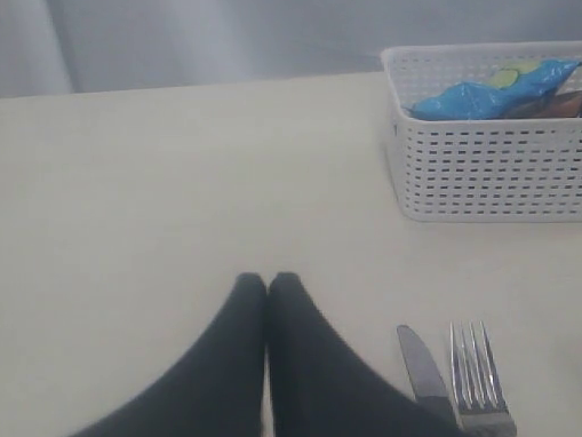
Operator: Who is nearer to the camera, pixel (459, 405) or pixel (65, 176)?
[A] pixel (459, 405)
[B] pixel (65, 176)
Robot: A
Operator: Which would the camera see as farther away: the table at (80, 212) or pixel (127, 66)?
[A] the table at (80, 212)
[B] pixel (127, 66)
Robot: B
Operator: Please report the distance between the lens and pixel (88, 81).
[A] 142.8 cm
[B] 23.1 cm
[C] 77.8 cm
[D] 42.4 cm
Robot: C
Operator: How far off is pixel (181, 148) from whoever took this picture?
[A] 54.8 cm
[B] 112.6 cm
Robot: A
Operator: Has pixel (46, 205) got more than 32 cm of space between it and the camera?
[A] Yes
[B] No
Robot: A
